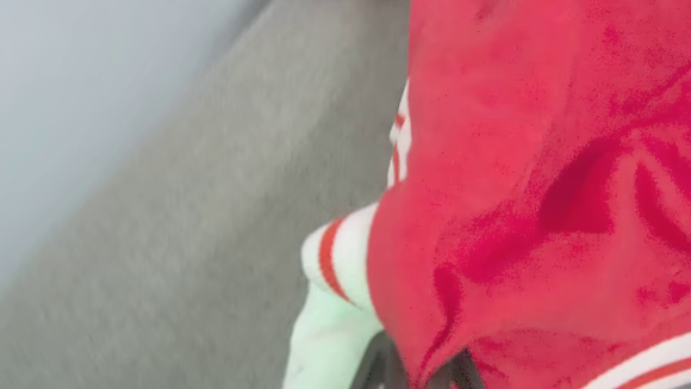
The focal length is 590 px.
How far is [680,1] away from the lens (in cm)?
15.9

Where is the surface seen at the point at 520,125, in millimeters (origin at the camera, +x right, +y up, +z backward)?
(39, 15, -129)

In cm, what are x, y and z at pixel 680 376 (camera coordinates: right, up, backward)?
(9.9, -5.4, -15.9)

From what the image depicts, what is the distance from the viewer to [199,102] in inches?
9.76

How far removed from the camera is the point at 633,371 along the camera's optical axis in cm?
15.4

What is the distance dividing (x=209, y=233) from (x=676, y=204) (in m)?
0.161

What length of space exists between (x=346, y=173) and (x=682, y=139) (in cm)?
11.5

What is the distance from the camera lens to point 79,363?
226 millimetres

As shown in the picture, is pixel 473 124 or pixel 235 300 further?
pixel 235 300

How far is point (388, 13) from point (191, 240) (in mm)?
116

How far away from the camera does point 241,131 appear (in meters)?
0.238

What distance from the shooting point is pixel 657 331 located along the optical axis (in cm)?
15.5

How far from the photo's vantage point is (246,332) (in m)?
0.214

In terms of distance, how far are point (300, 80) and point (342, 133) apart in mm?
29

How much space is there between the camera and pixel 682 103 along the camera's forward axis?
0.555 ft

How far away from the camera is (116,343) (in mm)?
225

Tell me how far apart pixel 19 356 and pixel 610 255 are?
0.708ft

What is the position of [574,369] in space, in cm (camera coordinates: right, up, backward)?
(6.1, -4.7, -14.8)

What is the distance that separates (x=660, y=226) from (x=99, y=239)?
0.200 metres

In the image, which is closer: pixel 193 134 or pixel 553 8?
pixel 553 8
